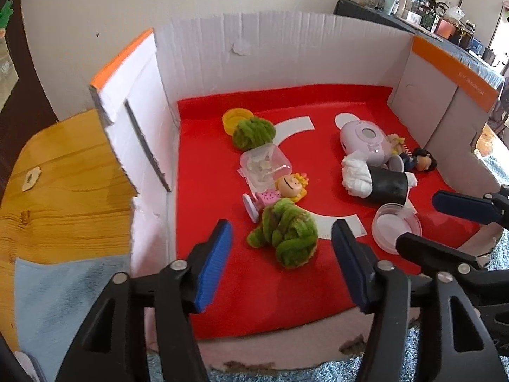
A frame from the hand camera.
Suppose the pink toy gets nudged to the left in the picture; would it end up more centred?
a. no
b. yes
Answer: b
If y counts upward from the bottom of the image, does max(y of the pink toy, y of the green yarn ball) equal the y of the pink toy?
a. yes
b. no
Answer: a
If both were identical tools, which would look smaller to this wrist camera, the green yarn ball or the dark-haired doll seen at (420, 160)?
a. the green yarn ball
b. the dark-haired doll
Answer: b
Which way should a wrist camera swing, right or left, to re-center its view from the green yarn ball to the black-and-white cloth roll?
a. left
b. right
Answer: b
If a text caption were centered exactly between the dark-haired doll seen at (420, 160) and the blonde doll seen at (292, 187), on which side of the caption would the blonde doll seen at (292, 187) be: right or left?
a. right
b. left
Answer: b
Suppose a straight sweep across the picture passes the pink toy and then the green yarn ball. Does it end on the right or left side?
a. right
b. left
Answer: b
